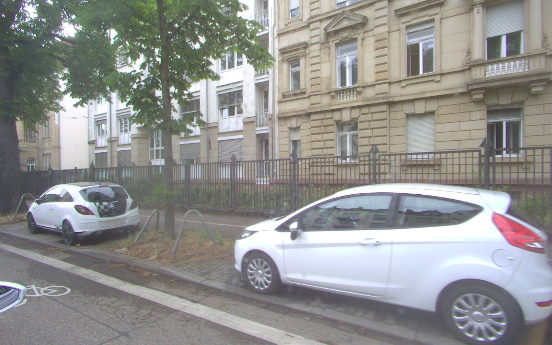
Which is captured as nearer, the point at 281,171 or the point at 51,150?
the point at 281,171

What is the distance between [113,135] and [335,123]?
20.8 metres

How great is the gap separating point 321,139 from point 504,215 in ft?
40.4

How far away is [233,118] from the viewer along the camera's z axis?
18.4m

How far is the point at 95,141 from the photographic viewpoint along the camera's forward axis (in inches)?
1064

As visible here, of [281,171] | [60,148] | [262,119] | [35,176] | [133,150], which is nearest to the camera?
[281,171]

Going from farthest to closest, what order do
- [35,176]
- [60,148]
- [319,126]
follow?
[60,148], [35,176], [319,126]

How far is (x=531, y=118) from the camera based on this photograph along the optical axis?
10577 millimetres

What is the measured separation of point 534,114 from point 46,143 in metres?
42.8

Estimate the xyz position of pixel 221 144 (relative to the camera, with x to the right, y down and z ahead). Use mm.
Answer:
(-3644, -2099, 18733)

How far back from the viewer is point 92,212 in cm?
701

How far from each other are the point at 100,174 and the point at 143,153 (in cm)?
822

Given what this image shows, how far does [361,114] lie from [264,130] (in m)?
5.81

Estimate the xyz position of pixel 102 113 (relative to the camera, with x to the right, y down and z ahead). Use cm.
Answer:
(-1621, -576, 2633)

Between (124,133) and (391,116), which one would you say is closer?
(391,116)

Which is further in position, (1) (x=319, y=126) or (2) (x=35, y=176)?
(2) (x=35, y=176)

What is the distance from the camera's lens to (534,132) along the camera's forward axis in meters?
10.5

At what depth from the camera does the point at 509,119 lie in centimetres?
1108

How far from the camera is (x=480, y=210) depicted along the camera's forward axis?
279cm

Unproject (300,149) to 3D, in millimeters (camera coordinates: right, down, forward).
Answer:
(1396, -1530, 16105)

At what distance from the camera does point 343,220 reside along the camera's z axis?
4.63 meters

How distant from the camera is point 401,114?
12919 millimetres

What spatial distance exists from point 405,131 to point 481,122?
280 centimetres
